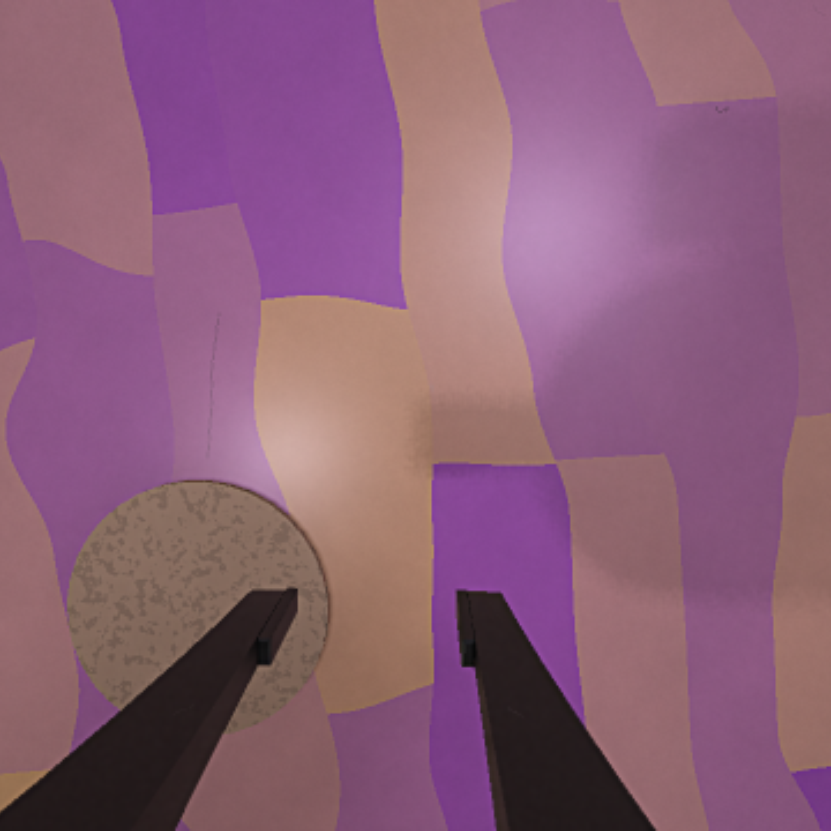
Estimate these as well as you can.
how far is the coaster at (185, 585) in front of gripper along the direction its pointing
Options: 0.064 m | 0.040 m | 0.026 m | 0.102 m
Answer: 0.102 m
how far is point (407, 460) in front of gripper along the direction its pointing
Options: 0.107 m | 0.184 m
Answer: 0.107 m
Do I correct left or right to get aligned with the coaster at (185, 585)?
Options: left | right
Answer: left
What vertical correction in the tool frame aligns the tool tip with point (407, 460)? (in meters)
Answer: up by 0.010 m
Which way is point (407, 460) from the fingertips, left or right, and how far? (in meters)
Answer: right by 0.003 m
